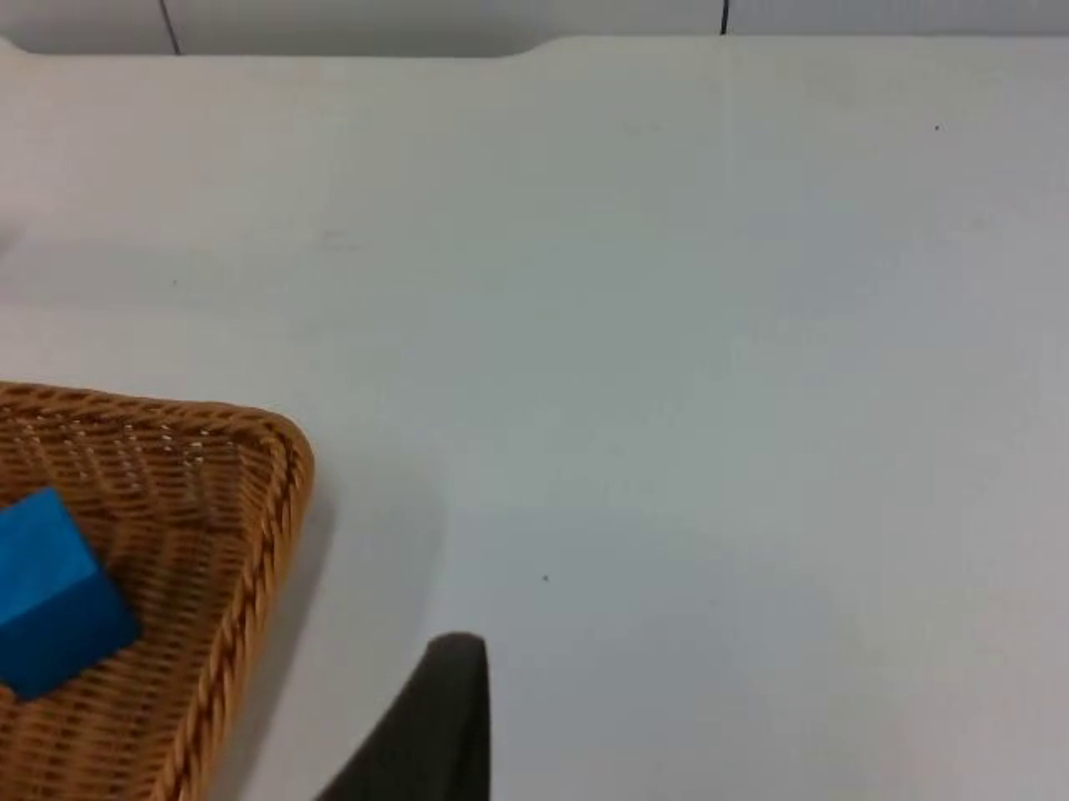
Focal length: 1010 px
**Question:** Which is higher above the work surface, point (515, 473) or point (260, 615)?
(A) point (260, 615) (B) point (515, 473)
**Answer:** A

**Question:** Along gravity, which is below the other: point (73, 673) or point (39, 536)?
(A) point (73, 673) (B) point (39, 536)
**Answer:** A

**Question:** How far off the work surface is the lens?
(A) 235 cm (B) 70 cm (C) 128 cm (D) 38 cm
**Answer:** D

